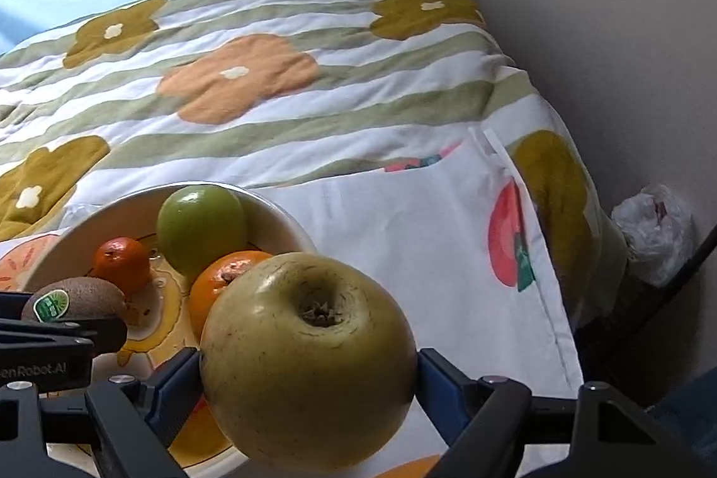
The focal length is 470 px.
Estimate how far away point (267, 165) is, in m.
0.616
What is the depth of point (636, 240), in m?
0.564
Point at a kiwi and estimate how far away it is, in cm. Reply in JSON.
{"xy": [69, 298], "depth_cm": 22.2}
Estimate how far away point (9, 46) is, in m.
1.293
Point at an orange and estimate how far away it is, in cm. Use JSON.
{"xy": [121, 259], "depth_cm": 26.3}
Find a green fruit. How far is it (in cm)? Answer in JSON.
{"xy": [202, 222], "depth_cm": 25.2}
